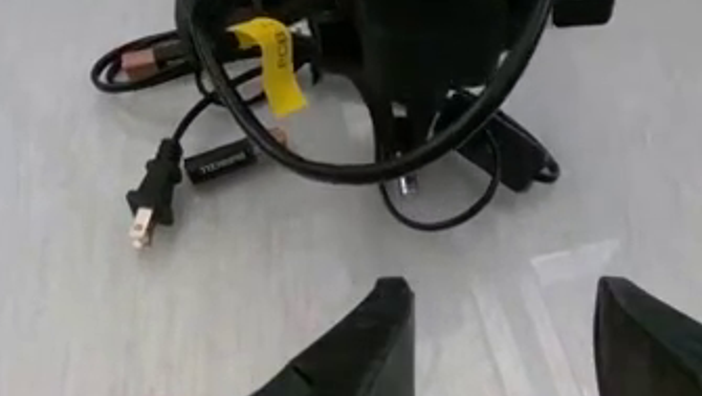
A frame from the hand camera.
Query: Where along the depth axis is point (101, 61), counting from the camera in centimetres? Tell me briefly.
Result: 38.6 cm from the camera.
Query: What's the z-distance of point (336, 225) from the camera in centimetres? Tell me briefly.
Result: 34.5 cm or so.
Query: Estimate the distance between the camera and point (589, 107). In centimetres, please. Tell me briefly.
Result: 37.6 cm or so.
